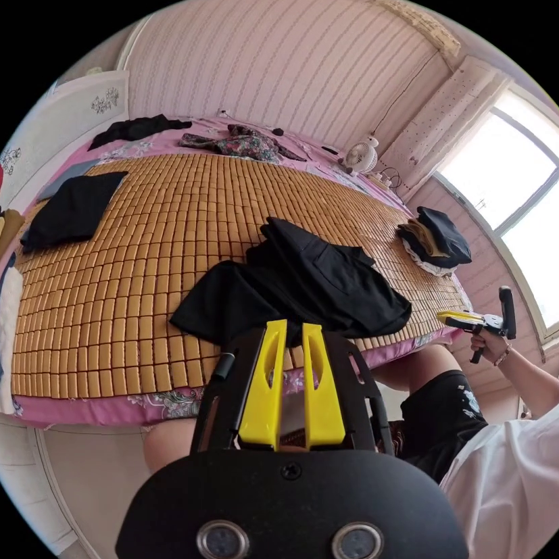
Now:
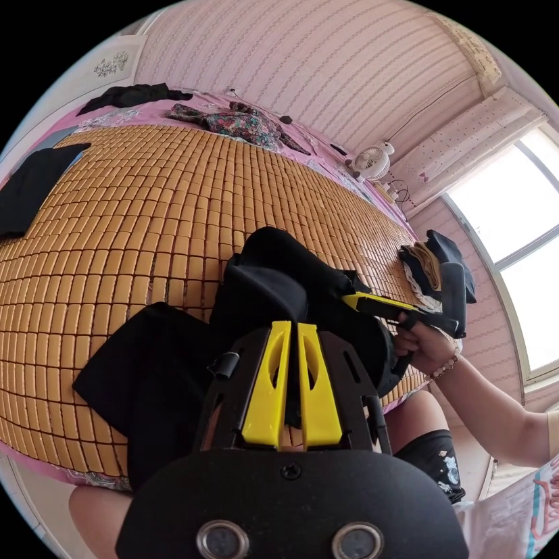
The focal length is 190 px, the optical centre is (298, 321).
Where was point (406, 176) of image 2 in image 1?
[397, 162]
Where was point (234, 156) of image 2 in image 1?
[249, 173]
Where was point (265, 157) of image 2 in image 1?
[272, 170]
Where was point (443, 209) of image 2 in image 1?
[437, 187]
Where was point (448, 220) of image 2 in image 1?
[443, 197]
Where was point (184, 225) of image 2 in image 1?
[232, 224]
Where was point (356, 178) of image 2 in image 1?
[350, 174]
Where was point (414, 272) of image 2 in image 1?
[412, 244]
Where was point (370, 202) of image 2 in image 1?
[365, 193]
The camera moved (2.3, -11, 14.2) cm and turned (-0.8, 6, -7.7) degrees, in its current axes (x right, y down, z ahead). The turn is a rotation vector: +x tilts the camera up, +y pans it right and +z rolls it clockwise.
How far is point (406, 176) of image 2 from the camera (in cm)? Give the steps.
In image 1: (397, 162)
Lens distortion: too large to triangulate
Depth by eye ≈ 155.9 cm
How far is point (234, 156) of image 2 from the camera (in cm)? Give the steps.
In image 1: (249, 173)
Lens distortion: too large to triangulate
Depth by eye ≈ 46.0 cm
